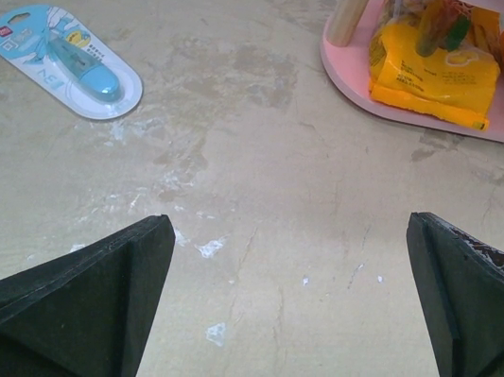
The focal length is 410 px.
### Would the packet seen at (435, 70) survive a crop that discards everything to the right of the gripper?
no

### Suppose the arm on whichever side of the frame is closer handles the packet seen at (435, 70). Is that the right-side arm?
yes

